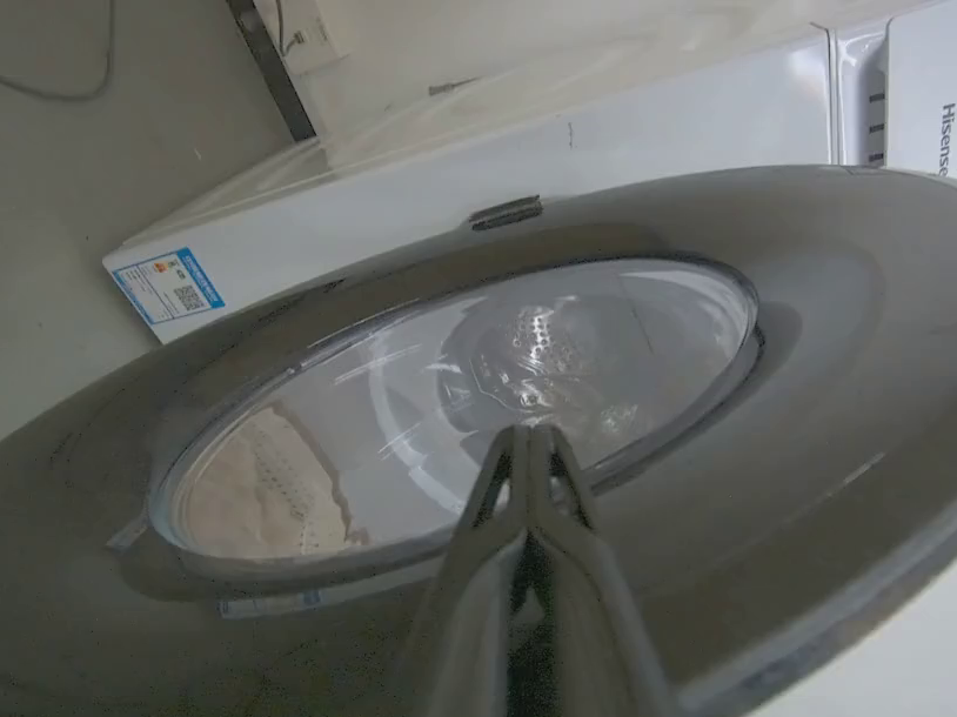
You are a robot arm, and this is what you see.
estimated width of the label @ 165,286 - 6.7 cm
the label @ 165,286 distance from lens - 61.6 cm
